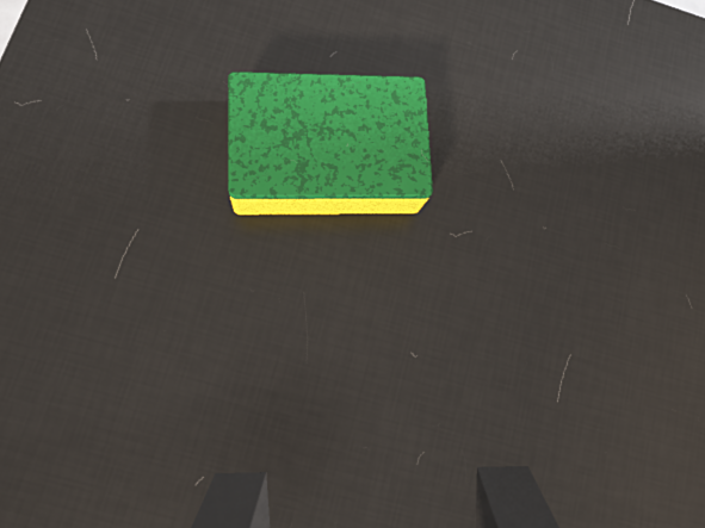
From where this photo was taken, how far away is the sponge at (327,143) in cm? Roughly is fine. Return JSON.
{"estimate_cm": 32}

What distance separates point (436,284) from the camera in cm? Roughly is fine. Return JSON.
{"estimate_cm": 35}

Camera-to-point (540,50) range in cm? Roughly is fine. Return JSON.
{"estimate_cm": 39}

